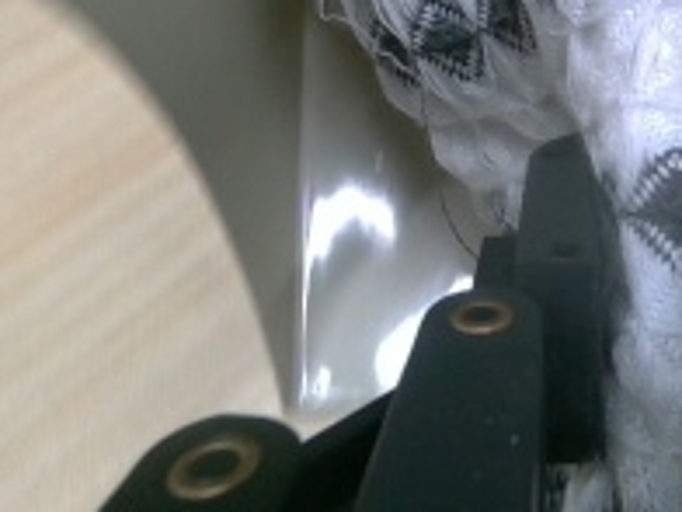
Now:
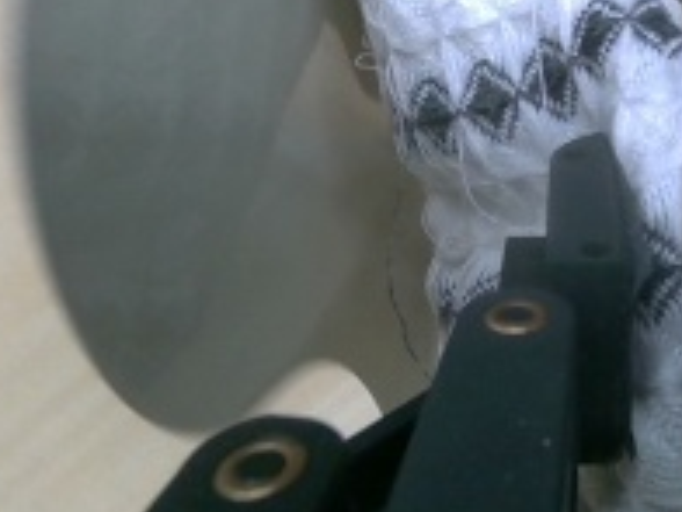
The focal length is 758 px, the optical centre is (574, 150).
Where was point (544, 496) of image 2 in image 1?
on the gripper
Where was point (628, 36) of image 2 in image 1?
moved
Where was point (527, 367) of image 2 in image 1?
on the gripper
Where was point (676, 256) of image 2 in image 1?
moved
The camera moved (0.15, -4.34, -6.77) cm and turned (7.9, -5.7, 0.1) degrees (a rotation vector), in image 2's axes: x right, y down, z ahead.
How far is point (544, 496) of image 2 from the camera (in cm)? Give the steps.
In image 1: it moves with the camera, so can't triangulate
Estimated depth ≈ 5.2 cm
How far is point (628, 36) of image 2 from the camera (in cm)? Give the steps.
In image 1: it moved, so can't triangulate
Estimated depth ≈ 10.3 cm
